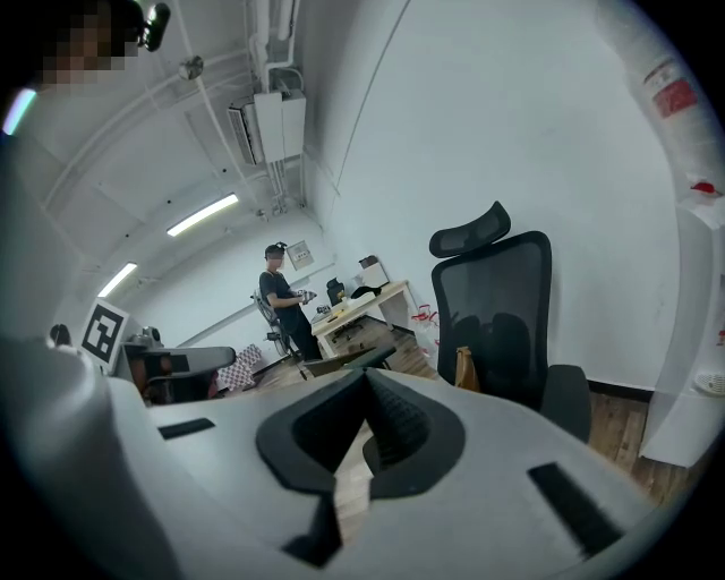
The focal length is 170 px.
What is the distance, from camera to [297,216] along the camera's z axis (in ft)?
12.065

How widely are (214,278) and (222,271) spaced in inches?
9.32

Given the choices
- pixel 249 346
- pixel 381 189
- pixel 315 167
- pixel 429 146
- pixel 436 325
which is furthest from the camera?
pixel 249 346

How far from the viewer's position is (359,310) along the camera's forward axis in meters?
1.509

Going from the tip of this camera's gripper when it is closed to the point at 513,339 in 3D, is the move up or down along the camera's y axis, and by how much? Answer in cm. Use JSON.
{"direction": "down", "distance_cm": 13.4}

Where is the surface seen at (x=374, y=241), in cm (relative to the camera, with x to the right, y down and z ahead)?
(12.5, -49.3, 189.9)

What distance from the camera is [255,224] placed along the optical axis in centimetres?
334.4

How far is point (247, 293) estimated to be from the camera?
3222 mm

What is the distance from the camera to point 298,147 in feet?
6.077

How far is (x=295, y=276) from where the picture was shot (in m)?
3.608

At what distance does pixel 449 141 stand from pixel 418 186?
0.354m

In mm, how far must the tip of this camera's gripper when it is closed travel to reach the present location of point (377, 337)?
2639

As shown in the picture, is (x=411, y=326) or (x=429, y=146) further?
(x=411, y=326)

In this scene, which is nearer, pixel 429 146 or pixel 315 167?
pixel 429 146

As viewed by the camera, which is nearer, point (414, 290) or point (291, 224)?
point (414, 290)

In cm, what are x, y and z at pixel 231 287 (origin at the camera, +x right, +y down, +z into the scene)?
(-281.8, 4.6, 311.1)

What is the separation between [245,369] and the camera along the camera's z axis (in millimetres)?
2565

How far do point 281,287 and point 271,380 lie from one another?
213.4 centimetres

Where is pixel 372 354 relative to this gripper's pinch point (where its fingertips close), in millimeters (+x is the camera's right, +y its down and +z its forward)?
(41, 217, 529)

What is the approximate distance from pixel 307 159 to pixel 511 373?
3351 millimetres

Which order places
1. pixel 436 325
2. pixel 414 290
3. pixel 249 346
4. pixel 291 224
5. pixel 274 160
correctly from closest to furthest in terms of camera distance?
pixel 436 325
pixel 414 290
pixel 274 160
pixel 249 346
pixel 291 224

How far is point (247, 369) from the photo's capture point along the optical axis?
259.4 cm

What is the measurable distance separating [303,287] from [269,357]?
1722mm

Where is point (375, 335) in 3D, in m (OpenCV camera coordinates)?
(0.196, 0.824, 2.680)

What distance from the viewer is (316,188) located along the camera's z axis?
2.737 m

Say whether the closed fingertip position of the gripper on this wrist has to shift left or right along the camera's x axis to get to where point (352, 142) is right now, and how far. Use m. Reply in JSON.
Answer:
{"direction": "left", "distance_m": 0.089}

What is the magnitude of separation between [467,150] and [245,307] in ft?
13.473
